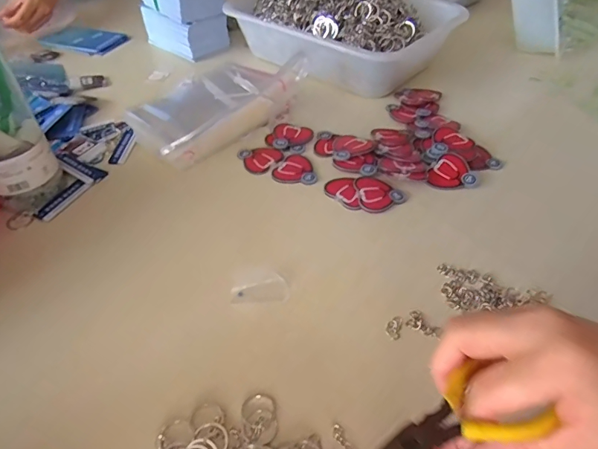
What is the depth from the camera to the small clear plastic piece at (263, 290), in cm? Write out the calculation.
Opposite edges: (230, 291), (288, 287)
True size across the view: about 5.0 cm
Size in the image = sqrt((288 - 230)^2 + (291 - 287)^2) = 58 px
Focal length: about 420 px
Distance from the camera = focal length * true size / size in the image = 420 * 5.0 / 58 = 36.2 cm
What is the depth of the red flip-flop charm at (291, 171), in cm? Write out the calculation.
Opposite edges: (271, 172), (316, 175)
True size across the view: about 5.2 cm
Size in the image = sqrt((316 - 271)^2 + (175 - 172)^2) = 45 px
Distance from the camera = focal length * true size / size in the image = 420 * 5.2 / 45 = 48.5 cm
